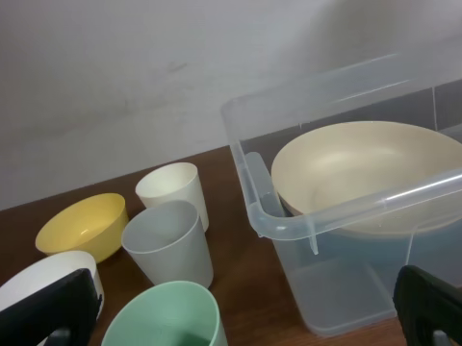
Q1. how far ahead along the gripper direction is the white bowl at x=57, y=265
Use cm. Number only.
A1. 20.2

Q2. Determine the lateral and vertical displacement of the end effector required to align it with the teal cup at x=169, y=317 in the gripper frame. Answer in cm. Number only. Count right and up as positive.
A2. -5.9, -12.8

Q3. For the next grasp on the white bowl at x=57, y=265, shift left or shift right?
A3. left

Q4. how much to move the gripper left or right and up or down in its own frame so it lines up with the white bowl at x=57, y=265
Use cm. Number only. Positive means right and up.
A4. -22.1, -18.0

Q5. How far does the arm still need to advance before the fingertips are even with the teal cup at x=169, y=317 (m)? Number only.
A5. 0.091

